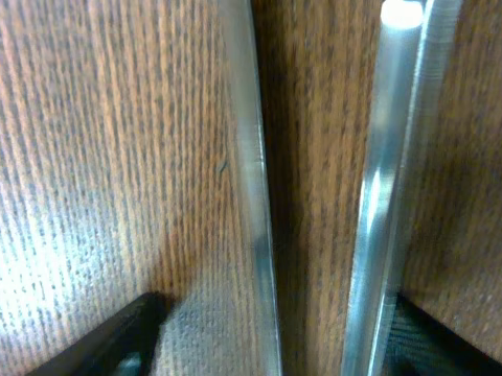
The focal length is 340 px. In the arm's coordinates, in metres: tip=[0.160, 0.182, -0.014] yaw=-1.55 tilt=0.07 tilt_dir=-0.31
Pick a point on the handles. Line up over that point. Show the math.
Handles: pixel (255, 210)
Spot straight below the gripper: (269, 305)
Gap right in the picture ≈ -0.003 m
Gap up in the picture ≈ 0.030 m
Picture right, in the arm's axes = (cos(yaw), sin(yaw)) = (cos(-1.55), sin(-1.55)) = (0.021, -1.000)
Picture up, in the arm's axes = (-sin(yaw), cos(yaw)) = (1.000, 0.021)
Move = gap right × picture right + gap up × picture up = -0.003 × (0.021, -1.000) + 0.030 × (1.000, 0.021) = (0.030, 0.004) m
Goal = tip + move = (0.160, 0.182) + (0.030, 0.004) = (0.190, 0.186) m
Length of the move = √(0.030² + 0.004²) = 0.030 m
Lined up before moving (within 0.02 m)? 0.030 ≥ 0.02, so no
